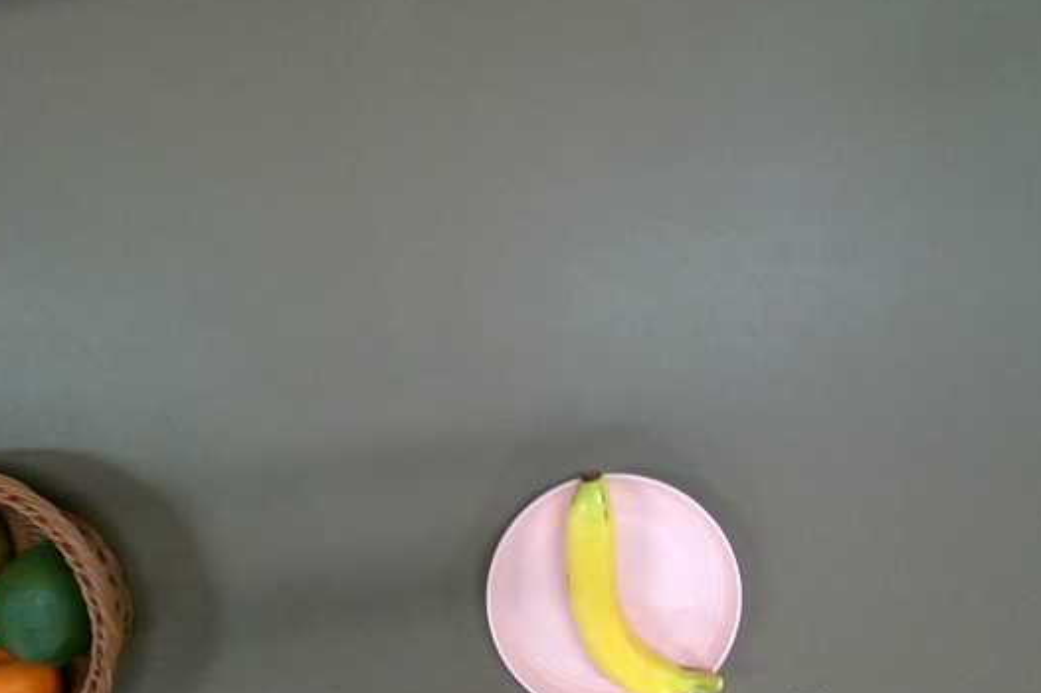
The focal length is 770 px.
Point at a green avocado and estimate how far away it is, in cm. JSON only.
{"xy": [40, 620], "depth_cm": 52.9}
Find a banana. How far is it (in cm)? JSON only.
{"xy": [620, 654], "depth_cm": 58.9}
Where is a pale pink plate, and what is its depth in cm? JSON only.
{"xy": [677, 565], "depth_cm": 60.9}
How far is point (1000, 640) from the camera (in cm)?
62.7
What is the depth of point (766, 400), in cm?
60.4
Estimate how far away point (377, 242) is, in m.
0.58
